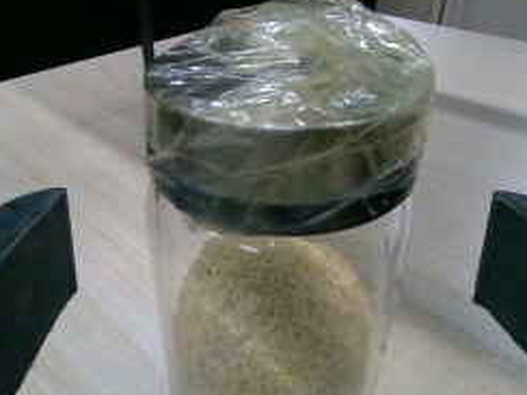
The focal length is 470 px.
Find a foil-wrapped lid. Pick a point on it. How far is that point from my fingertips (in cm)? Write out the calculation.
Where the fingertips would meet: pixel (267, 204), depth: about 11.2 cm
Foil-wrapped lid: pixel (290, 93), depth: about 7.4 cm
Forward = object depth - fingertip depth = 7.4 - 11.2 = -3.8 cm
Right of the fingertips: about 0.1 cm
Down from the fingertips: about -2.0 cm
Distance = sqrt(forward^2 + right^2 + down^2) = sqrt((-3.8)^2 + 0.1^2 + (-2.0)^2) = 4.3 cm
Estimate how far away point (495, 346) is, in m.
0.164
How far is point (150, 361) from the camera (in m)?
0.160
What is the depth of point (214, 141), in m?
0.074
